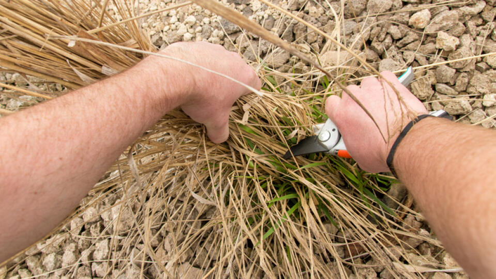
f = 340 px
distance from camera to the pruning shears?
0.420 meters

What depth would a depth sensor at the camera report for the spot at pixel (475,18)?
0.556 meters

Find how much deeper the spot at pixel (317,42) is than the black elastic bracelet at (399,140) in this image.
0.266 meters

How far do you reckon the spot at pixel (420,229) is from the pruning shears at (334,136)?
0.199 meters

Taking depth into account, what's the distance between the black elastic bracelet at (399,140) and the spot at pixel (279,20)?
0.378 meters

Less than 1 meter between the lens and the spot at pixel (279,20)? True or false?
true

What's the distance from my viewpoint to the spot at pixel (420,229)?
0.477 meters

